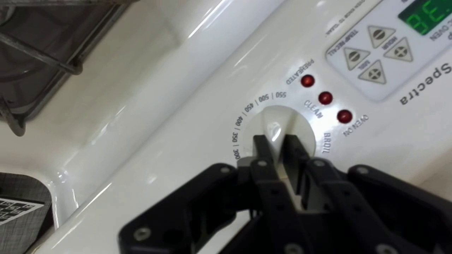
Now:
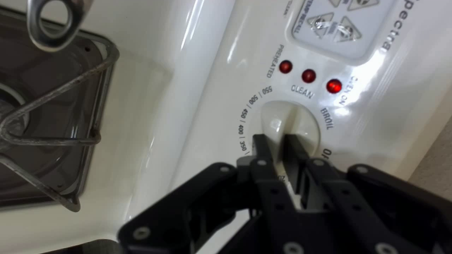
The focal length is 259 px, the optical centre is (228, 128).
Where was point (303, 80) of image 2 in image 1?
[319, 100]
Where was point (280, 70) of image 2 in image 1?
[301, 81]
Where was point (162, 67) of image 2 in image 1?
[174, 31]
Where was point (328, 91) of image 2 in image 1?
[337, 118]
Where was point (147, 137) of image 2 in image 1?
[127, 92]
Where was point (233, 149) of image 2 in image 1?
[224, 136]
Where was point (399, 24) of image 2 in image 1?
[422, 87]
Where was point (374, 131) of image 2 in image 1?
hidden
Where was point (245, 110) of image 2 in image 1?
[251, 104]
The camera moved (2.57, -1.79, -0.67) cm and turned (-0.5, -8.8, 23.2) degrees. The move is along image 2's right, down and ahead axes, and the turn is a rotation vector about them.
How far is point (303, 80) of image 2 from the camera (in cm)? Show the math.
In image 1: (319, 100)
Lens distortion: small
Corrected for the turn = (319, 100) rotated by (0.5, 8.8, -23.2) degrees = (345, 52)
Shift in x = 345 - 303 = 42 px
Pixels from centre = 345 - 228 = 117 px
Depth = (focal length * move right - pixels from centre * move ahead) / shift = (259 * 2.57 - 117 * (-0.67)) / 42 = (665.63 - (-78.39)) / 42 = 744.02 / 42 = 17.7 cm
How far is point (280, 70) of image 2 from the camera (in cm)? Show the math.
In image 1: (301, 81)
Lens distortion: small
Corrected for the turn = (301, 81) rotated by (0.5, 8.8, -23.2) degrees = (318, 42)
Shift in x = 318 - 280 = 38 px
Pixels from centre = 318 - 228 = 90 px
Depth = (focal length * move right - pixels from centre * move ahead) / shift = (259 * 2.57 - 90 * (-0.67)) / 38 = (665.63 - (-60.3)) / 38 = 725.93 / 38 = 19.1 cm
